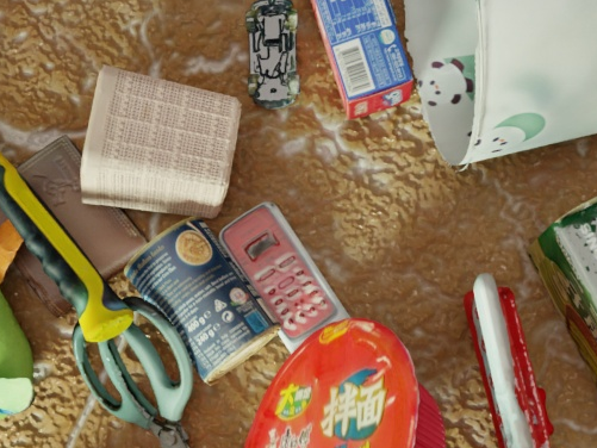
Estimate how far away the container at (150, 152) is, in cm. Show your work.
Endpoints: (85, 133), (233, 161)
Actual size ≈ 11.7 cm
Size in pixels = √((233 - 85)² + (161 - 133)²) = 151 px
Focal length ≈ 1090 px
Distance from the camera = focal length × actual size / size in pixels = 1090 × 11.7 / 151 = 84.5 cm
